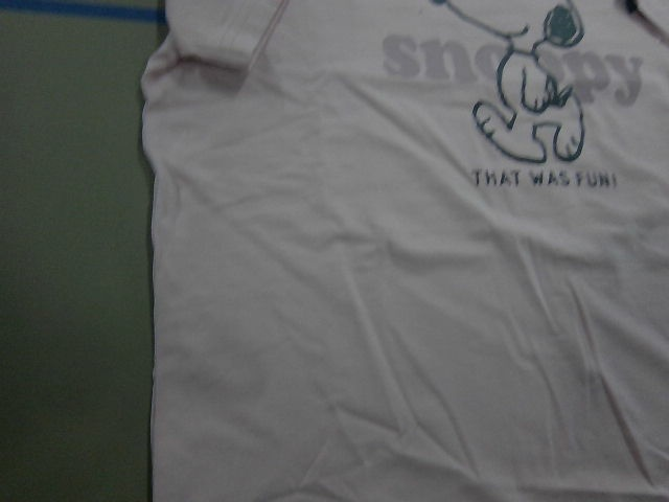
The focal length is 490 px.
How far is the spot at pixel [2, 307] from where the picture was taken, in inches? 9.6in
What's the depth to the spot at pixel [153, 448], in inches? 9.7in
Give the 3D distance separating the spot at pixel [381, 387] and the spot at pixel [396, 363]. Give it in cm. 1.7cm
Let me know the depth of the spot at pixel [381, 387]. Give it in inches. 10.9in
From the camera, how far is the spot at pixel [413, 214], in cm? 30.7cm
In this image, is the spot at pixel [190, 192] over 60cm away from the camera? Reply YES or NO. NO
